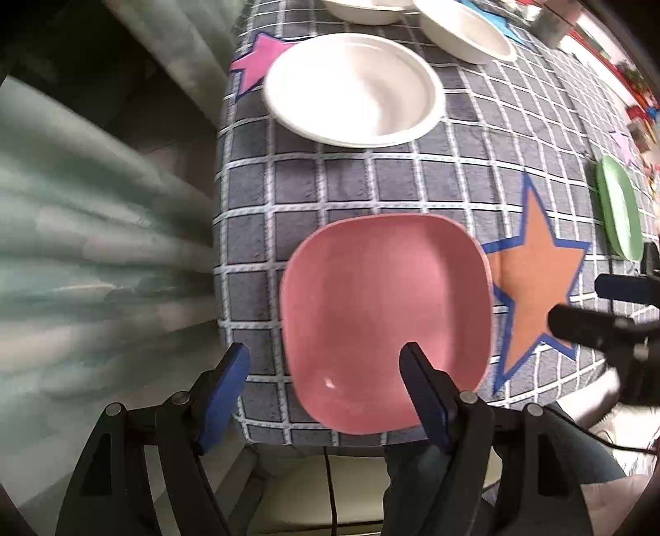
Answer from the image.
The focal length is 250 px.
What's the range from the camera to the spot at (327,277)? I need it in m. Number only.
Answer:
0.20
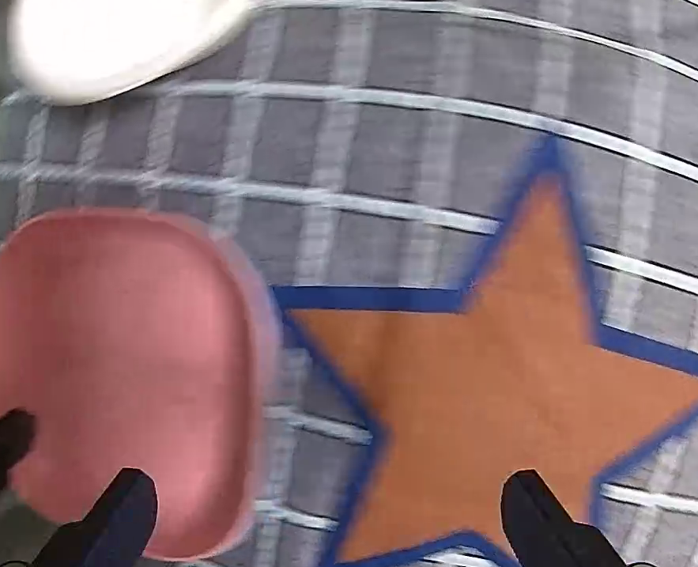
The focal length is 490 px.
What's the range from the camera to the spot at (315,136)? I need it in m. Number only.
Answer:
0.22
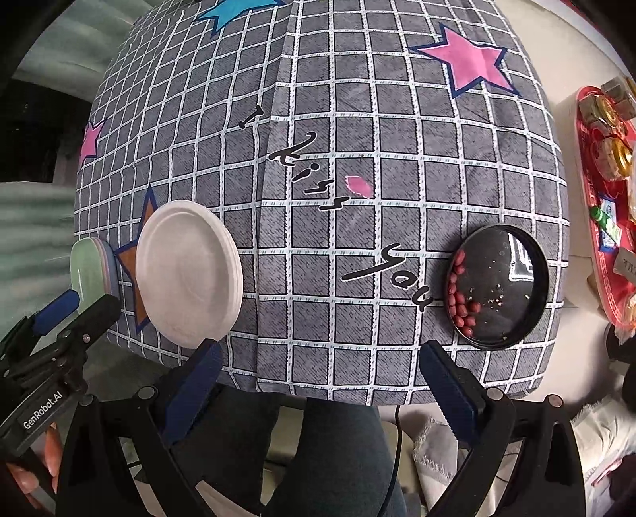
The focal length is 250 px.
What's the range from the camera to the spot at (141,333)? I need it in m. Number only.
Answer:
0.27
